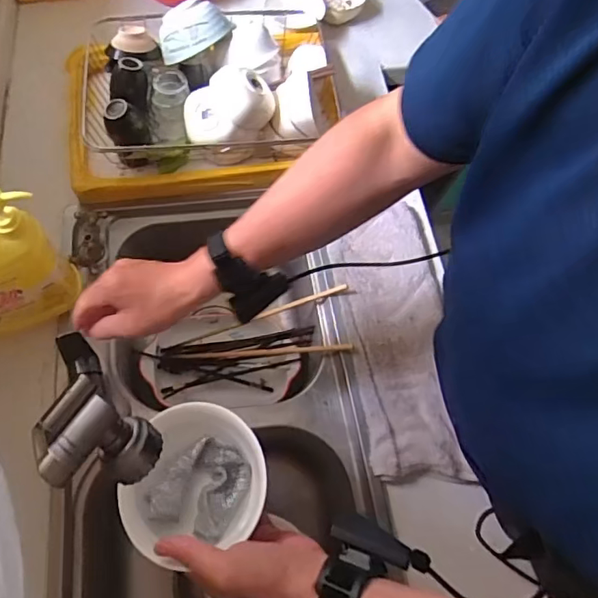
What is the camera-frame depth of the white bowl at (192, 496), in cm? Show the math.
Opposite edges: (182, 403), (182, 570)
True span parallel to the image plane ≈ 17.2 cm
Apparent span = 570 − 403 = 167 px
Focal length ≈ 510 px
Distance = focal length × true span ÷ apparent span = 510 × 17.2 ÷ 167 = 52.5 cm
